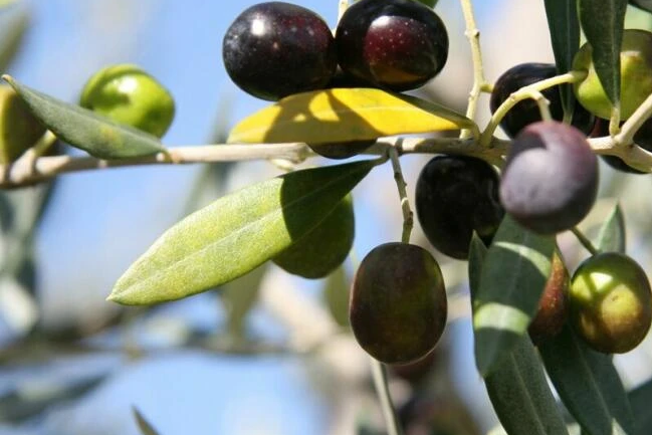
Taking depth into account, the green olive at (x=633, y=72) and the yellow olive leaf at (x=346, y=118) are 62mm apart.
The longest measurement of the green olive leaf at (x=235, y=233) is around 55mm.
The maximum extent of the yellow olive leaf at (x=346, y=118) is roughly 40mm.
